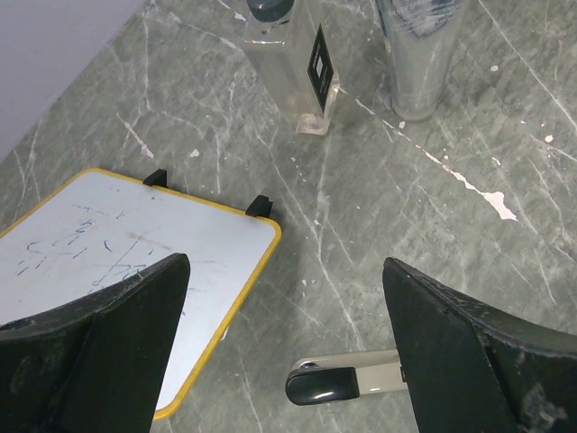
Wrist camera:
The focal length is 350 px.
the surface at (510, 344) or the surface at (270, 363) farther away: The surface at (270, 363)
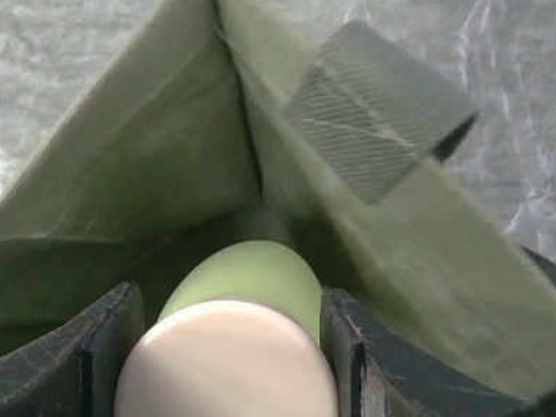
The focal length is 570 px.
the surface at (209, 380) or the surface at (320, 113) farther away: The surface at (320, 113)
